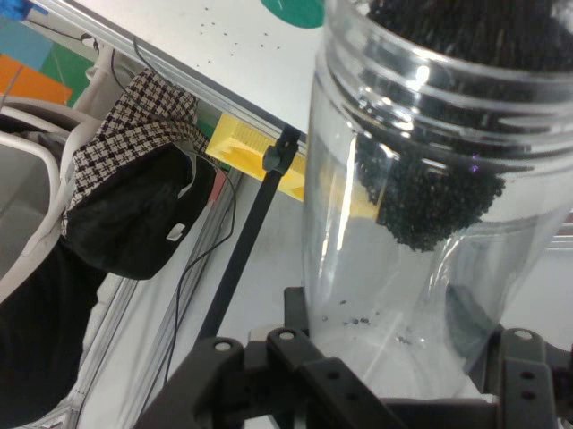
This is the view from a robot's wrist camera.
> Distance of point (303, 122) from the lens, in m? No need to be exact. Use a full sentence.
From the lens, point (303, 122) is about 0.64 m away.
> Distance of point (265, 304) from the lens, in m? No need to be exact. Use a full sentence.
From the lens, point (265, 304) is about 1.67 m away.
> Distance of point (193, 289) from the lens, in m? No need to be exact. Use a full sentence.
From the lens, point (193, 289) is about 2.41 m away.
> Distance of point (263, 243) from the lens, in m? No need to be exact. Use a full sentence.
From the lens, point (263, 243) is about 1.89 m away.
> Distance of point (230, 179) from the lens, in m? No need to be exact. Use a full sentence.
From the lens, point (230, 179) is about 2.50 m away.
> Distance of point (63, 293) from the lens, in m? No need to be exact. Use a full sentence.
From the lens, point (63, 293) is about 1.25 m away.
